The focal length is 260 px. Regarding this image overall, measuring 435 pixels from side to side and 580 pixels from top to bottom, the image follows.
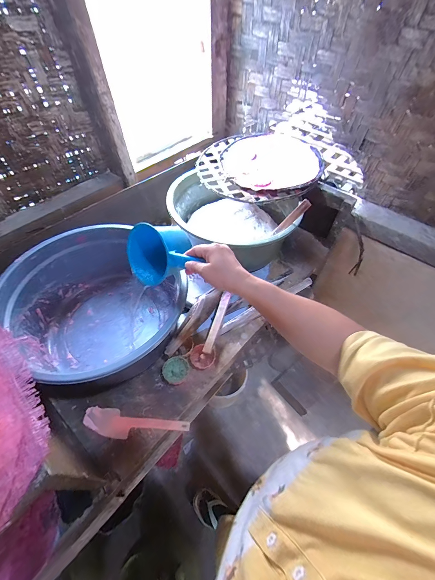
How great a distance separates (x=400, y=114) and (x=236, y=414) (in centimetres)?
129.1

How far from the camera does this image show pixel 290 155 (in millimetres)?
910

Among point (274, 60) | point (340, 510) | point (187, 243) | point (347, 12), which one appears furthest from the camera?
point (274, 60)

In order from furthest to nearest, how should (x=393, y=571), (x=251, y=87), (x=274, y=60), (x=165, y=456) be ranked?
(x=165, y=456), (x=251, y=87), (x=274, y=60), (x=393, y=571)

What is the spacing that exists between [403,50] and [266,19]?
415mm

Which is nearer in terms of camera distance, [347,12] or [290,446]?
[347,12]

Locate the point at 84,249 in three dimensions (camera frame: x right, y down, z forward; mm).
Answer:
(-375, -113, 734)

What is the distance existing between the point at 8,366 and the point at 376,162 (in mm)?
1075

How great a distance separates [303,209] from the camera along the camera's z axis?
685 millimetres

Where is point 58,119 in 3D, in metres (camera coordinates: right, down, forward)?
(-0.447, -0.481, 0.734)

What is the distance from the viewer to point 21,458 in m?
0.327

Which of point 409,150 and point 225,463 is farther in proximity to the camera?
point 225,463

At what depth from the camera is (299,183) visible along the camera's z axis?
2.650 ft

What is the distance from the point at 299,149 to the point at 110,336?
34.29 inches

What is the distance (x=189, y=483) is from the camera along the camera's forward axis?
1.099m

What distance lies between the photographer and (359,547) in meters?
0.199

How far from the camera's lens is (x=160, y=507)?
3.417ft

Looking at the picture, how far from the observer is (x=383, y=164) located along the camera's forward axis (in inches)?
32.53

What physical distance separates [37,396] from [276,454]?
109.0cm

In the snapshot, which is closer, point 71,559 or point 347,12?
point 71,559

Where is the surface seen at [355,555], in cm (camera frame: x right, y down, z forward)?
(10.4, 20.1, 19.7)

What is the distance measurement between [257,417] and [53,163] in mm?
1311

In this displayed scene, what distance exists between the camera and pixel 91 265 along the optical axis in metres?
0.771
